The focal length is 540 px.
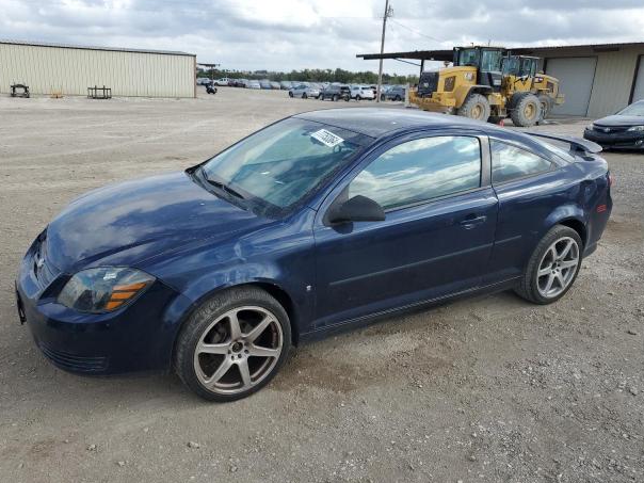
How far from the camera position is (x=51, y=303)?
2.79 metres

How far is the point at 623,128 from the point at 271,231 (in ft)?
43.6

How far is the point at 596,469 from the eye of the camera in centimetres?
268

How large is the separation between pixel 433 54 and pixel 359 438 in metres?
36.0

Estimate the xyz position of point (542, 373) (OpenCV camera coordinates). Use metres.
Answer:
(1.43, 0.86, 3.52)

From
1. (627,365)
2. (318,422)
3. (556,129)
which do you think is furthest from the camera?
(556,129)

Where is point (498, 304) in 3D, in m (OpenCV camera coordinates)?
(1.47, 0.52, 4.52)

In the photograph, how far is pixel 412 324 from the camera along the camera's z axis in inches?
161

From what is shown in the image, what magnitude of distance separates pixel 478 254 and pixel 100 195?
8.84 feet

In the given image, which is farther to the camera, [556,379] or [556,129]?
[556,129]

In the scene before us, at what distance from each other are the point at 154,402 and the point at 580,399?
2505 millimetres

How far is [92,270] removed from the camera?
9.14ft

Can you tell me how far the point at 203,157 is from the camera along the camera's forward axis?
1134 cm

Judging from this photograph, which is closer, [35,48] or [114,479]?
[114,479]

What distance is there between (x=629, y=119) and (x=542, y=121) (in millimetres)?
8813

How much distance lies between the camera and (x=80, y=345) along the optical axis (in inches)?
107

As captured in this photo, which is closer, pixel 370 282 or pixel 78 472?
pixel 78 472

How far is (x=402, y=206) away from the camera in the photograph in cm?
346

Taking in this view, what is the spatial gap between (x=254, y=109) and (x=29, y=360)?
2676 centimetres

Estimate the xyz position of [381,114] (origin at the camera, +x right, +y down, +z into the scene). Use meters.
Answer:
(0.45, -0.97, 4.12)

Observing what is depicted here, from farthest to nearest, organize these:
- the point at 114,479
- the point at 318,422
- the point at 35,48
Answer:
1. the point at 35,48
2. the point at 318,422
3. the point at 114,479

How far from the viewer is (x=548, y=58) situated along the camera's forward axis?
1211 inches

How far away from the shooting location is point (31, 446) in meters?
2.66
